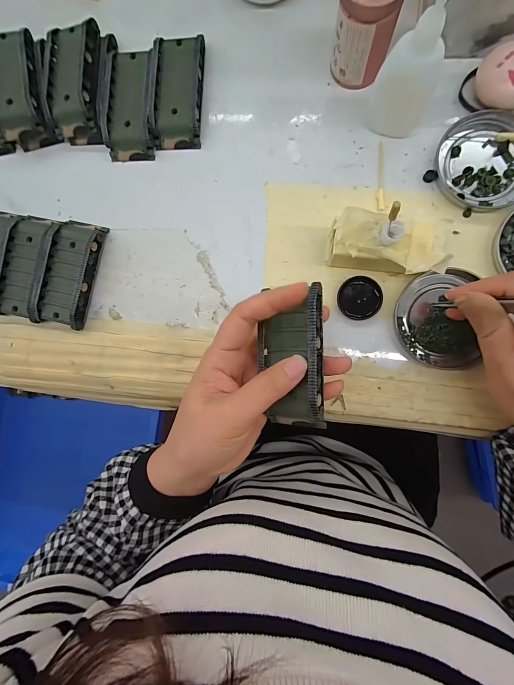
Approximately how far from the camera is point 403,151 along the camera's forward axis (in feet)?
0.839

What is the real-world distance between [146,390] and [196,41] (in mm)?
311

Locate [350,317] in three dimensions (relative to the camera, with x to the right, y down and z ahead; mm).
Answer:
(79, -21, 252)

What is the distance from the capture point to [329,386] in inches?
8.05

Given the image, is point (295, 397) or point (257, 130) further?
point (257, 130)

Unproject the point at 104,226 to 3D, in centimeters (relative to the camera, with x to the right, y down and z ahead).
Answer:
(-14.4, -10.9, 28.3)

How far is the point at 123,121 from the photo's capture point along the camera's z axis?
0.889 feet

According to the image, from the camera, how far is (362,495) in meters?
0.246

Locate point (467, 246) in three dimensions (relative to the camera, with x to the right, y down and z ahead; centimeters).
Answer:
(17.4, -7.9, 24.6)

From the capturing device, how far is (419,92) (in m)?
0.219

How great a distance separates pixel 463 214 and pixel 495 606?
270 mm

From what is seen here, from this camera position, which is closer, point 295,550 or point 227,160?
point 295,550

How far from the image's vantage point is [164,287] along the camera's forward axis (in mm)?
275

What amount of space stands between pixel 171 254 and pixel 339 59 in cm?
21.2

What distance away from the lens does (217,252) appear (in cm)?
27.2

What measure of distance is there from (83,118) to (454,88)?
32.1 centimetres

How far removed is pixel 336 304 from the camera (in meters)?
0.254

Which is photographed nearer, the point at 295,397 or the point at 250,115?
the point at 295,397

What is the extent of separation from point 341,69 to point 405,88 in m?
0.065

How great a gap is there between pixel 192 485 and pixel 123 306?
0.171 m

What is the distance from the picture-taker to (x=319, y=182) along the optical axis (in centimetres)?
26.4
